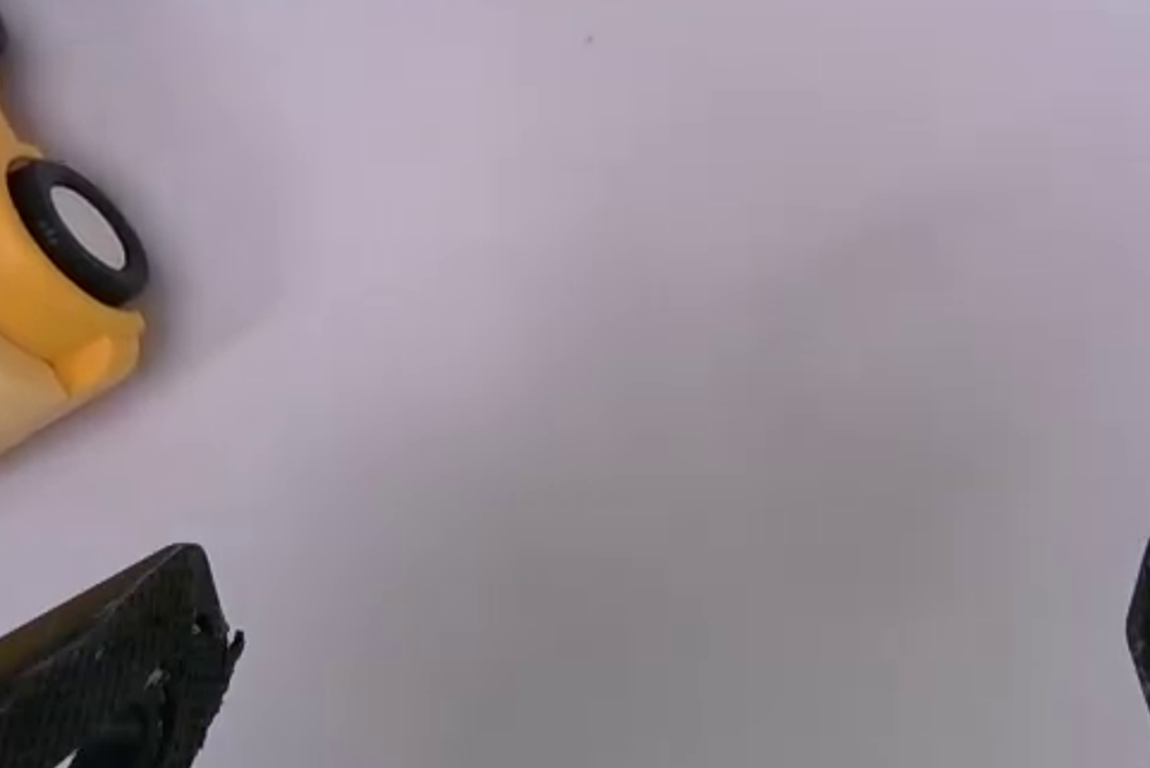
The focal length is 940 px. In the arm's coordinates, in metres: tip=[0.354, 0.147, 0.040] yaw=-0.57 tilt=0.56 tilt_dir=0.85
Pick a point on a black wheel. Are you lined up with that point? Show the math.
Black wheel: pixel (77, 226)
Spot straight below the gripper: (643, 483)
Gap right in the image ≈ -0.089 m
Gap up in the image ≈ 0.045 m
Image right, in the arm's axes = (cos(yaw), sin(yaw)) = (cos(-0.57), sin(-0.57)) = (0.842, -0.540)
Image up, in the arm's axes = (-sin(yaw), cos(yaw)) = (0.540, 0.842)
Move = gap right × image right + gap up × image up = -0.089 × (0.842, -0.540) + 0.045 × (0.540, 0.842) = (-0.051, 0.086) m
New position = tip + move = (0.354, 0.147) + (-0.051, 0.086) = (0.303, 0.233) m
Length of the move = √((-0.051)² + 0.086²) = 0.100 m
Lined up (within 0.02 m)? 0.100 ≥ 0.02, so no
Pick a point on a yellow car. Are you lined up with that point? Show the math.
Yellow car: pixel (25, 264)
Spot straight below the gripper: (643, 483)
Gap right in the image ≈ -0.091 m
Gap up in the image ≈ 0.038 m
Image right, in the arm's axes = (cos(yaw), sin(yaw)) = (cos(-0.57), sin(-0.57)) = (0.842, -0.540)
Image up, in the arm's axes = (-sin(yaw), cos(yaw)) = (0.540, 0.842)
Move = gap right × image right + gap up × image up = -0.091 × (0.842, -0.540) + 0.038 × (0.540, 0.842) = (-0.056, 0.081) m
New position = tip + move = (0.354, 0.147) + (-0.056, 0.081) = (0.298, 0.228) m
Length of the move = √((-0.056)² + 0.081²) = 0.098 m
Lined up (within 0.02 m)? 0.098 ≥ 0.02, so no
